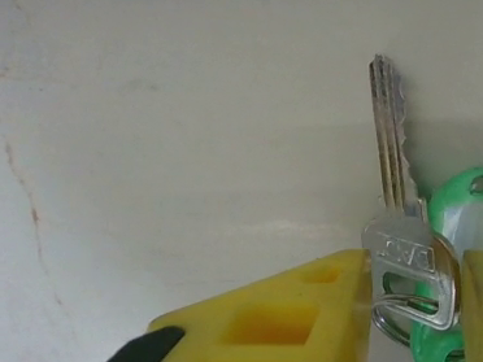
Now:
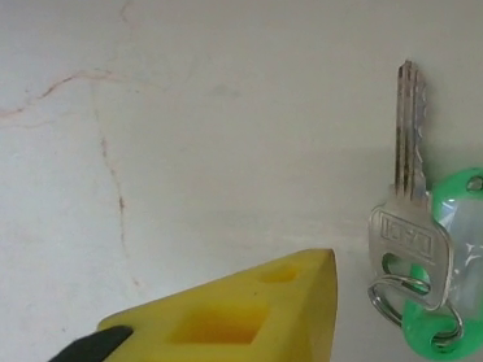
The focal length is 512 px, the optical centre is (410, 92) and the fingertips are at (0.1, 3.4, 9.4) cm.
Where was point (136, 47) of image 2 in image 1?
[36, 38]
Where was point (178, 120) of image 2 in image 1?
[91, 120]
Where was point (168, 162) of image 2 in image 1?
[83, 168]
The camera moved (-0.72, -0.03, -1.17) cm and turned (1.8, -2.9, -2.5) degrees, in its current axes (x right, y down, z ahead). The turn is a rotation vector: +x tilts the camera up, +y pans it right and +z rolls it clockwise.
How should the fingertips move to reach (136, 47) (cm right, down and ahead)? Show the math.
In image 1: (36, 38)
Lens distortion: small
Corrected for the turn = (36, 38) rotated by (-1.8, 2.9, 2.5) degrees = (78, 41)
Parallax in x = 78 - 136 = -58 px
Pixels from centre = 78 - 410 = -332 px
Depth = (focal length · move right - pixels from centre · move ahead) / parallax = (512 · (-0.72) - (-332) · (-1.17)) / (-58) = (-368.64 - 388.44) / (-58) = -757.08 / (-58) = 13.1 cm
Right of the camera = (x - centre x) · depth / focal length = (136 - 410) · 13.1 / 512 = -7.0 cm
Down from the camera = (y - centre y) · depth / focal length = (47 - 92) · 13.1 / 512 = -1.2 cm
Offset = (right, down, depth) - fingertips = (-7.0, -1.2, 13.1) - (0.1, 3.4, 9.4) = (-7.1, -4.6, 3.7) cm
Would closing now pinch that exact spot? no
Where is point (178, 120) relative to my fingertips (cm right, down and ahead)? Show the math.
In image 1: (91, 120)
Lens distortion: small
Corrected for the turn = (91, 120) rotated by (-1.8, 2.9, 2.5) degrees = (124, 122)
Parallax in x = 124 - 178 = -54 px
Pixels from centre = 124 - 410 = -286 px
Depth = (focal length · move right - pixels from centre · move ahead) / parallax = (512 · (-0.72) - (-286) · (-1.17)) / (-54) = (-368.64 - 334.62) / (-54) = -703.26 / (-54) = 13.0 cm
Right of the camera = (x - centre x) · depth / focal length = (178 - 410) · 13.0 / 512 = -5.9 cm
Down from the camera = (y - centre y) · depth / focal length = (120 - 92) · 13.0 / 512 = 0.7 cm
Offset = (right, down, depth) - fingertips = (-5.9, 0.7, 13.0) - (0.1, 3.4, 9.4) = (-6.0, -2.7, 3.6) cm
Would closing now pinch that exact spot? no
